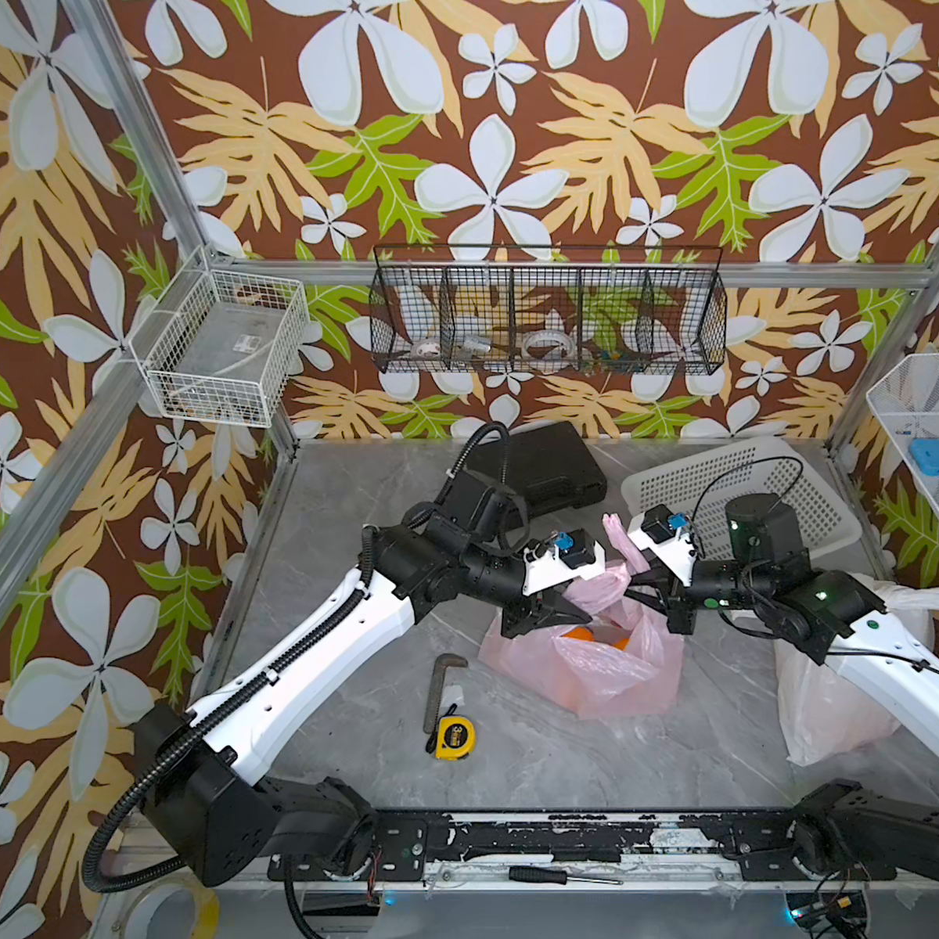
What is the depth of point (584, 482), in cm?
108.2
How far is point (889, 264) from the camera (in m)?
0.95
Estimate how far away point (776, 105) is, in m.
0.77
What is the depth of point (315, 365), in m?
1.12
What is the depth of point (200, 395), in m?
0.78
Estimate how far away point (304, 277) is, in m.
0.93
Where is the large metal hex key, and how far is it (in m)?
(442, 662), 0.919 m
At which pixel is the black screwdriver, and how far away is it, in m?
(526, 874), 0.728 m
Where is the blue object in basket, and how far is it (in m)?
(934, 456), 0.842 m
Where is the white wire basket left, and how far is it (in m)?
(221, 348), 0.864 m
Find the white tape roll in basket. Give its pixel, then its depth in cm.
(541, 343), 100.1 cm
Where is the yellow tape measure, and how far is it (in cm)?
(453, 737), 82.6 cm
